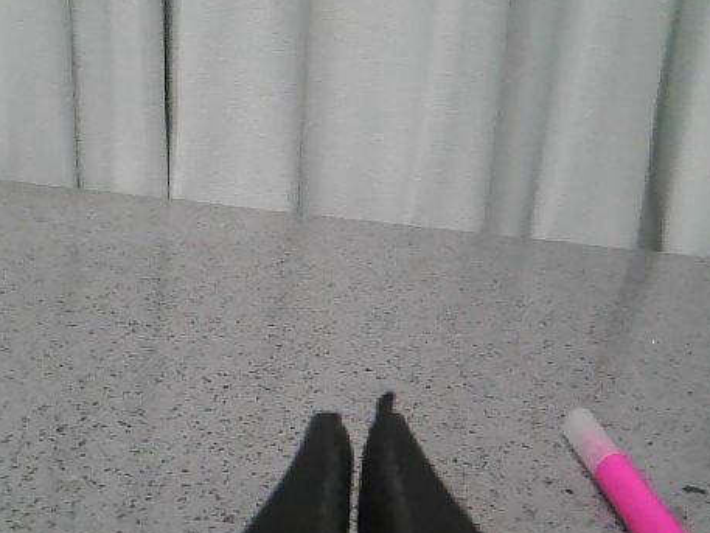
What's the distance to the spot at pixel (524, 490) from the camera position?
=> 303 millimetres
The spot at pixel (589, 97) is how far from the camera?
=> 596 millimetres
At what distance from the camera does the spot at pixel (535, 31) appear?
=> 601 millimetres
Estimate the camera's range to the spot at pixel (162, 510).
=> 267 millimetres
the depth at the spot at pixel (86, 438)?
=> 302 millimetres
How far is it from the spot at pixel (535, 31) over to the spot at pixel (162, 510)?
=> 476 millimetres
